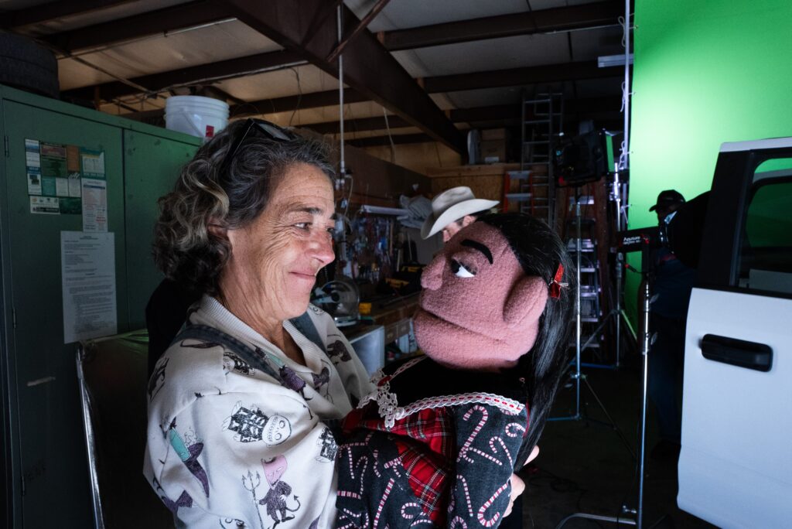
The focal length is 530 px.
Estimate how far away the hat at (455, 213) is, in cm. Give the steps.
Opposite edges: (424, 239), (483, 198)
True size ~ 32.3 cm
Size in pixels = sqrt((483 - 424)**2 + (239 - 198)**2) = 72 px
Depth = focal length * true size / size in pixels = 530 * 32.3 / 72 = 237.8 cm
